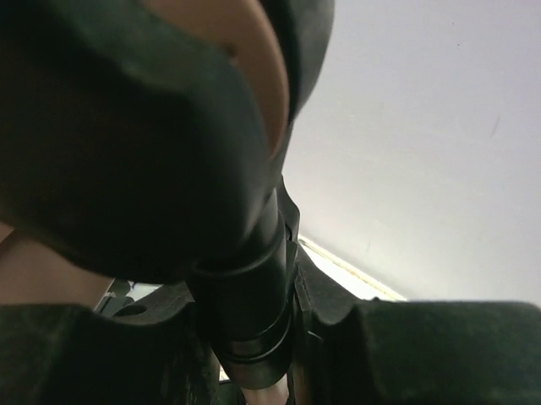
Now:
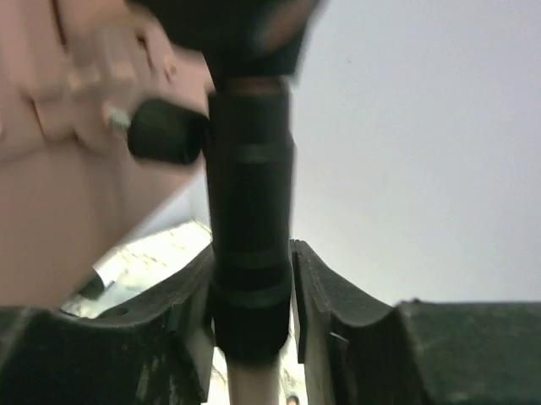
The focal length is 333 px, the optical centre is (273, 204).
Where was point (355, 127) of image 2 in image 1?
[452, 55]
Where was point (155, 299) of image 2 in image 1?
on the gripper
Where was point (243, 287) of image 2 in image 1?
moved
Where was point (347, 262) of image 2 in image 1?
[427, 235]
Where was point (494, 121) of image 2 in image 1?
out of view
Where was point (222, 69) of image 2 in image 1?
moved
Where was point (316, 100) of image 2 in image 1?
[386, 23]
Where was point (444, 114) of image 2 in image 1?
out of view
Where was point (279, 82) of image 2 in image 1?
moved
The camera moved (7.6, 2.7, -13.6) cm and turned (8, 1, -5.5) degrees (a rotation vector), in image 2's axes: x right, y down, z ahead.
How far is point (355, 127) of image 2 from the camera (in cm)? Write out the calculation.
Match in image 1: (452, 55)
Lens distortion: small
With the camera's turn undone = (452, 55) rotated by (-8, -1, 5.5) degrees = (447, 125)
Shift in x = 447 - 355 = 92 px
Pixels from centre = 447 - 273 = 174 px
Depth = (focal length * move right - pixels from centre * move ahead) / shift = (333 * 7.6 - 174 * (-13.6)) / 92 = (2530.8 - (-2366.4)) / 92 = 4897.2 / 92 = 53.2 cm
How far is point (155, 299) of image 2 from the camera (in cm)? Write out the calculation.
Match in image 1: it moves with the camera, so can't triangulate
Depth ~ 8.2 cm
